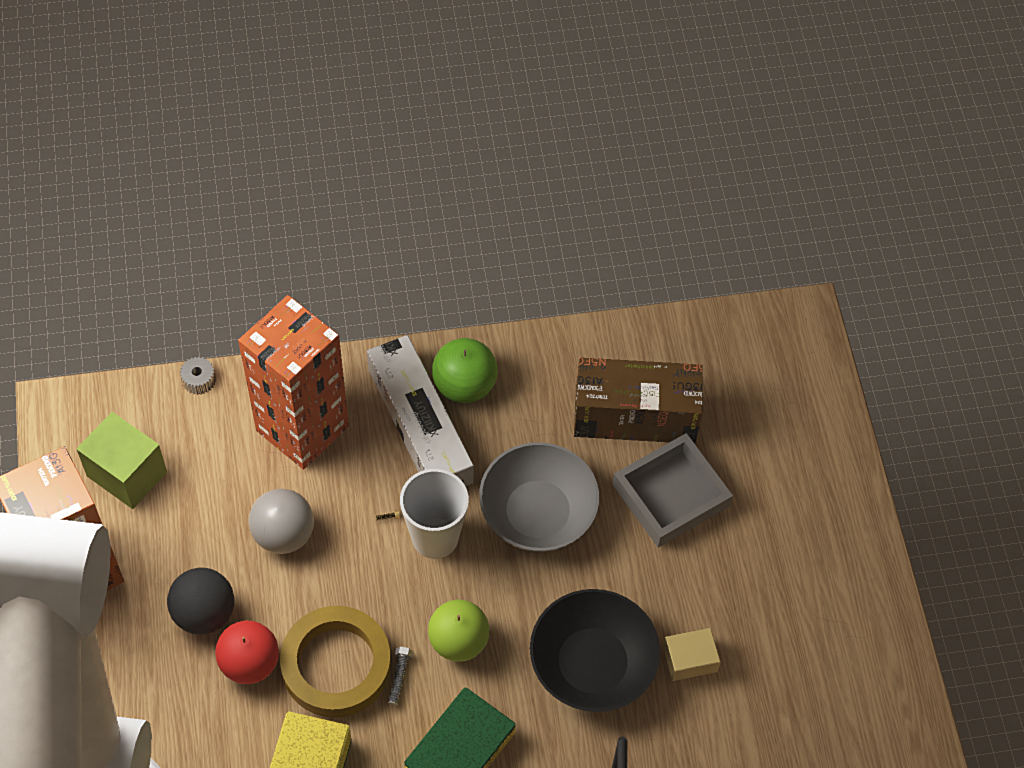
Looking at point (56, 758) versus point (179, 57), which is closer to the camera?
point (56, 758)

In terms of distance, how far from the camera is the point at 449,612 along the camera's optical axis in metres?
1.89

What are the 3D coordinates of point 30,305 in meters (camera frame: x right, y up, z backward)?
(-0.708, 0.115, -2.817)

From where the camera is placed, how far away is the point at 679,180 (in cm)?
295.3

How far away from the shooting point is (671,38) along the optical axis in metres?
3.09

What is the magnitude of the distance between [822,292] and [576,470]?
0.37 m

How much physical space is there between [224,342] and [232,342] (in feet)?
0.04

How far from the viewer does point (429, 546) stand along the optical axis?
1944 millimetres

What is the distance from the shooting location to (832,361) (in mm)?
2107

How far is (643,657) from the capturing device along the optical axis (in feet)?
6.29

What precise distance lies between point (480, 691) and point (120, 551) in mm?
401

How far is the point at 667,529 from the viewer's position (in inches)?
77.77

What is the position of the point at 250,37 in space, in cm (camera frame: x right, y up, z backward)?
(-41.9, 55.5, -306.9)

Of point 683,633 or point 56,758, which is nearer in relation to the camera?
point 56,758

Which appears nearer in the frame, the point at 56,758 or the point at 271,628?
the point at 56,758

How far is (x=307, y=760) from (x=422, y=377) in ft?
1.42

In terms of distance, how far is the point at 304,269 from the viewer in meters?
2.86

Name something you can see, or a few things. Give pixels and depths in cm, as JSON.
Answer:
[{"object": "block", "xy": [691, 654], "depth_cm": 190.6}, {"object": "cup", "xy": [434, 509], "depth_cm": 198.6}]
